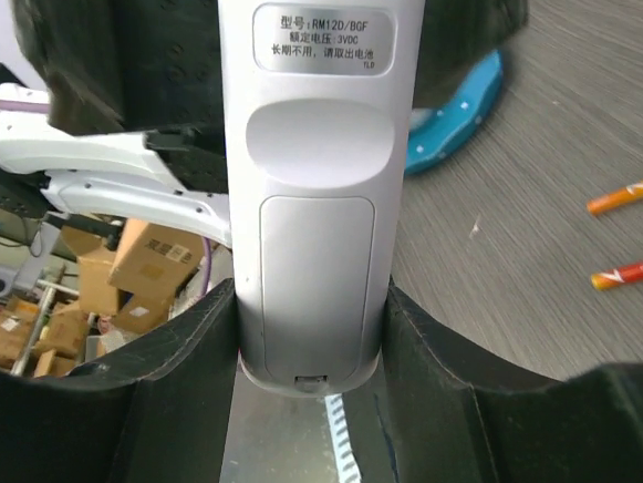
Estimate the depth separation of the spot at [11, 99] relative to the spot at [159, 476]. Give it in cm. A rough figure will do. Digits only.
26
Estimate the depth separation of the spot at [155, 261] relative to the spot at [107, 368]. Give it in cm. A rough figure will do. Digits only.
85
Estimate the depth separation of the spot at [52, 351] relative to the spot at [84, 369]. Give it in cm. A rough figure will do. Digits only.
279
